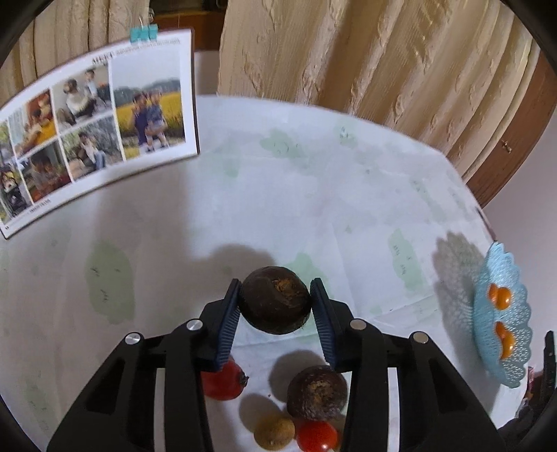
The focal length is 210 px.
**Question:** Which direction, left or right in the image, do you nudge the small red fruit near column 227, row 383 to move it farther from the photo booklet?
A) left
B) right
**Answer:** B

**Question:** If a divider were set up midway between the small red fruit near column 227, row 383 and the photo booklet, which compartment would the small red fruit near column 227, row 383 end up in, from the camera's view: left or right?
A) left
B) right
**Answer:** B

